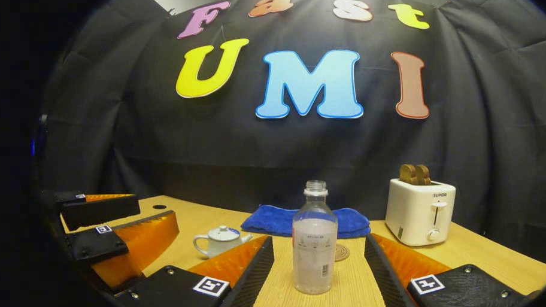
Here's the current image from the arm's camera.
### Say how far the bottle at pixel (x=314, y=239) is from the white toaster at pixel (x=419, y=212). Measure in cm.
approx. 26.7 centimetres

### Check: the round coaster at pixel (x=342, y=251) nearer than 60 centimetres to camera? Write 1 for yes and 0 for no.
1

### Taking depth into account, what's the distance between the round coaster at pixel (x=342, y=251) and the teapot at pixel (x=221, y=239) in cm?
approx. 25.6 centimetres

